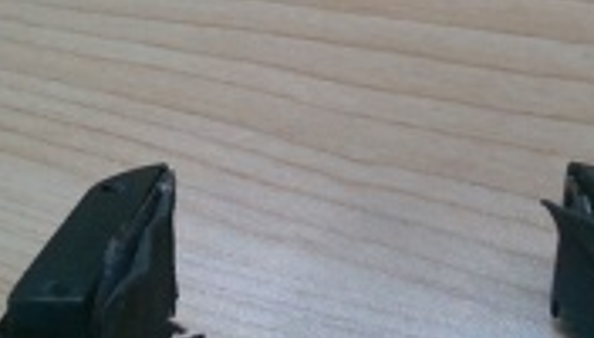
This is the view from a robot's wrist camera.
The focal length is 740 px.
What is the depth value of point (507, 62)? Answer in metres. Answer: 0.139 metres
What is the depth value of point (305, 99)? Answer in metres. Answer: 0.149 metres
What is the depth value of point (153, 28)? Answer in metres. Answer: 0.177 metres
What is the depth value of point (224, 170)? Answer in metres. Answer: 0.146 metres
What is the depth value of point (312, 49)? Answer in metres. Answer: 0.157 metres
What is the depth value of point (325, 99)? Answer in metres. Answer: 0.148 metres
